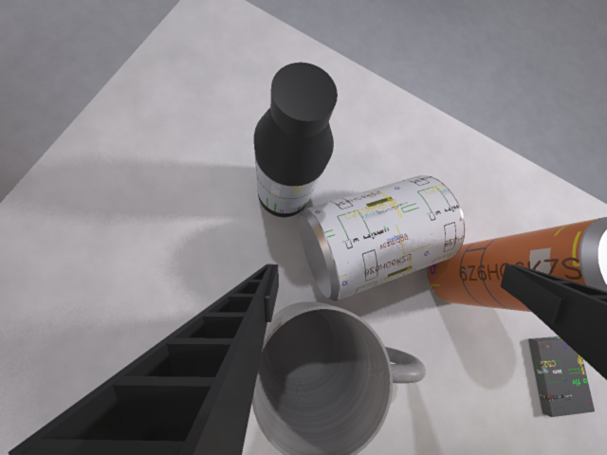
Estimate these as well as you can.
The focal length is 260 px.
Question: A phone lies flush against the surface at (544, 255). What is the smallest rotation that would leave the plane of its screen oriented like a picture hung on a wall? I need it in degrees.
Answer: 0°

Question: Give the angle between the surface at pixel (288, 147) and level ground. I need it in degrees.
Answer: 68°

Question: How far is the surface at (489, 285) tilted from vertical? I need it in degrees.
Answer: 0°

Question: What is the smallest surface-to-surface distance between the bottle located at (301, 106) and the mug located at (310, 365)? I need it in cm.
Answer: 7 cm

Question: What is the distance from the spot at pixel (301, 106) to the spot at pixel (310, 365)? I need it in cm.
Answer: 20 cm

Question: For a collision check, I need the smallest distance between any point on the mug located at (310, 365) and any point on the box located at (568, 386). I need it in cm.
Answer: 15 cm

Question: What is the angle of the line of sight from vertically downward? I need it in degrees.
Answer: 14°

